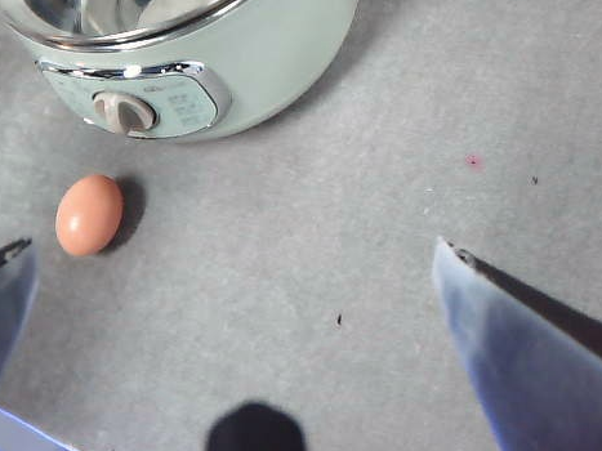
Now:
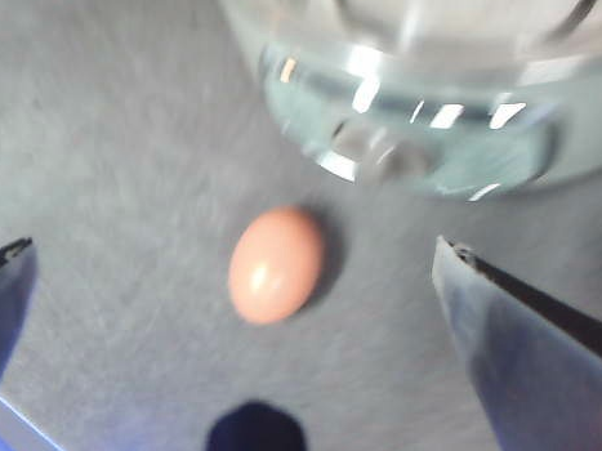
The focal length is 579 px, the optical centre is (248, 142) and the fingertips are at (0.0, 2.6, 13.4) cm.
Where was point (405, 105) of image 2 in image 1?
[115, 72]
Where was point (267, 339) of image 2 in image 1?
[94, 271]
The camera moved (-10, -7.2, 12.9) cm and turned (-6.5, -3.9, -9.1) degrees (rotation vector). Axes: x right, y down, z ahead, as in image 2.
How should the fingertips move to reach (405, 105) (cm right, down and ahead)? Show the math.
Same point in image 1: (115, 72)
Lens distortion: small
Without the rotation = (115, 72) rotated by (6.5, 3.9, 9.1) degrees = (171, -12)
Parallax in x = 171 - 405 = -234 px
Pixels from centre = 171 - 248 = -77 px
Depth = (focal length × move right - pixels from centre × move ahead) / parallax = (579 × (-10) - (-77) × 12.9) / (-234) = (-5790 - (-993.3)) / (-234) = -4796.7 / (-234) = 20.5 cm
Right of the camera = (x - centre x) × depth / focal length = (405 - 248) × 20.5 / 579 = 5.6 cm
Down from the camera = (y - centre y) × depth / focal length = (105 - 142) × 20.5 / 579 = -1.3 cm
Offset = (right, down, depth) - fingertips = (5.6, -1.3, 20.5) - (0.0, 2.6, 13.4) = (5.6, -3.9, 7.1) cm
Would the fingertips close on that exact spot? no
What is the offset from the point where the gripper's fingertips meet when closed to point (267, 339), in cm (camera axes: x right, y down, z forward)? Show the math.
Same point in image 1: (94, 271)
Lens distortion: small
Without the rotation = (94, 271) rotated by (6.5, 3.9, 9.1) degrees = (125, 180)
Parallax in y = 180 - 339 = -159 px
Pixels from centre = 180 - 142 = 38 px
Depth = (focal length × move down - pixels from centre × move ahead) / parallax = (579 × (-7.2) - 38 × 12.9) / (-159) = (-4168.8 - 490.2) / (-159) = -4659 / (-159) = 29.3 cm
Right of the camera = (x - centre x) × depth / focal length = (267 - 248) × 29.3 / 579 = 1.0 cm
Down from the camera = (y - centre y) × depth / focal length = (339 - 142) × 29.3 / 579 = 10.0 cm
Offset = (right, down, depth) - fingertips = (1.0, 10.0, 29.3) - (0.0, 2.6, 13.4) = (1.0, 7.4, 15.9) cm
Would the fingertips close on that exact spot? no
